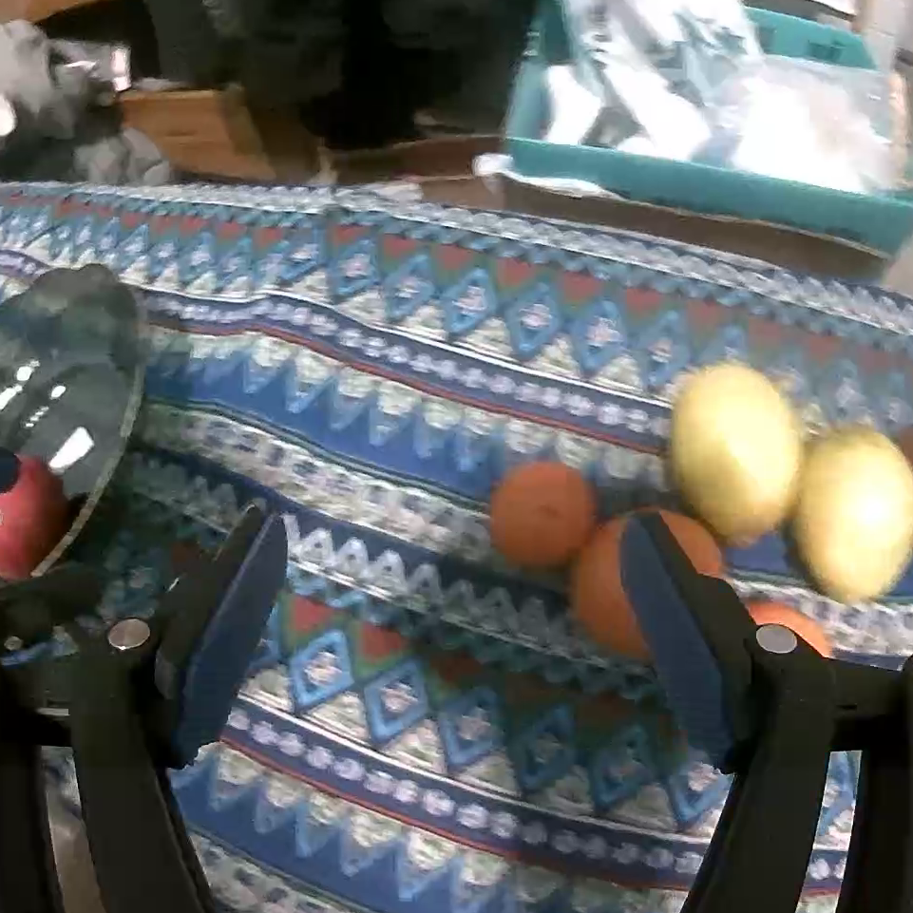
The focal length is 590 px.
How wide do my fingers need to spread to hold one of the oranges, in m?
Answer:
0.046 metres
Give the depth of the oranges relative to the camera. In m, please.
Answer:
0.234 metres
